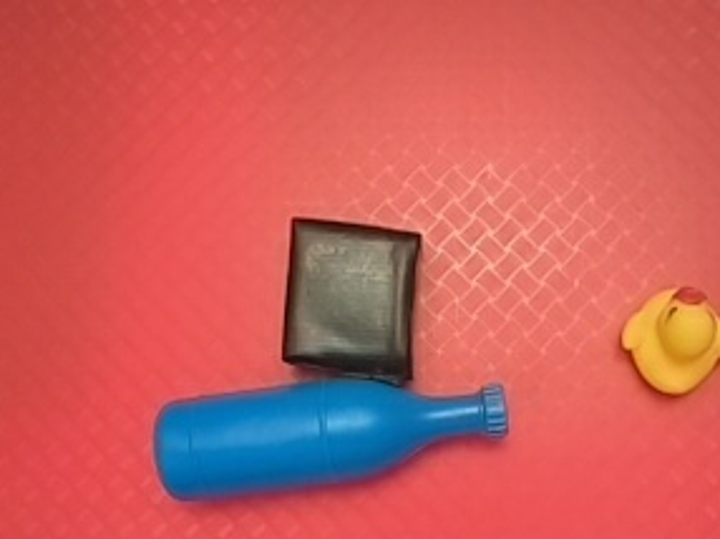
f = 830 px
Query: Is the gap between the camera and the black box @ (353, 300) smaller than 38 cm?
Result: Yes
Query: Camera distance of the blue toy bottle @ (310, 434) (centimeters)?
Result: 26.0
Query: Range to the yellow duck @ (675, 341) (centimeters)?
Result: 25.9
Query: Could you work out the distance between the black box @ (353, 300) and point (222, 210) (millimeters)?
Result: 66
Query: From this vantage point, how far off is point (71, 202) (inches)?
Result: 12.5
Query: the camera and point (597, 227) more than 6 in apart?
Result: Yes
